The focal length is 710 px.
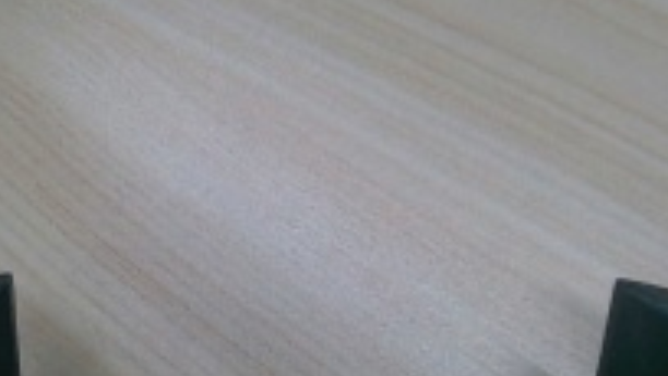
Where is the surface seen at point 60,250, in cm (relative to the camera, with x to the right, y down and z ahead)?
(-4.5, 1.0, 11.3)

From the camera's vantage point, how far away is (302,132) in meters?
0.132

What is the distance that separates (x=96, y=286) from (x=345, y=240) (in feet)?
0.137

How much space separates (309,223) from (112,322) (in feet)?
0.120

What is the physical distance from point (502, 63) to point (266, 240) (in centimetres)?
6.1

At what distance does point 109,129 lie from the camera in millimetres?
128

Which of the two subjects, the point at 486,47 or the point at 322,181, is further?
the point at 486,47

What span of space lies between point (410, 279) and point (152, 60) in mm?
65

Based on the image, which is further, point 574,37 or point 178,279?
point 574,37

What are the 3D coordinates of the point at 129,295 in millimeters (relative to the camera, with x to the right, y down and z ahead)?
(-33, 17, 110)

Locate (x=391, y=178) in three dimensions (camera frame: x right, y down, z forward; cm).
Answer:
(1.0, -0.1, 12.9)

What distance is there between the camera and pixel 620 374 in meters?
0.088

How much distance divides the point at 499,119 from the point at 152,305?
0.238 ft

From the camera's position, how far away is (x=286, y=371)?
106 millimetres

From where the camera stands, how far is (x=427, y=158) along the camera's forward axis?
0.132 metres

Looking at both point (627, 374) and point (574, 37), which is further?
point (574, 37)

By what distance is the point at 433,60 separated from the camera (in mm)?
145

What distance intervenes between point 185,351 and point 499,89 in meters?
0.078

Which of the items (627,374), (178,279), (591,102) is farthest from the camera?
(591,102)

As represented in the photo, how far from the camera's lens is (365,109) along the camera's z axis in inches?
5.38

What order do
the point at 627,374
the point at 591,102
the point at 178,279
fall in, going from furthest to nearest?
the point at 591,102 > the point at 178,279 > the point at 627,374

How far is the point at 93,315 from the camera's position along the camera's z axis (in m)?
0.107

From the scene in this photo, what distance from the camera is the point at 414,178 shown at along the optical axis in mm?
129
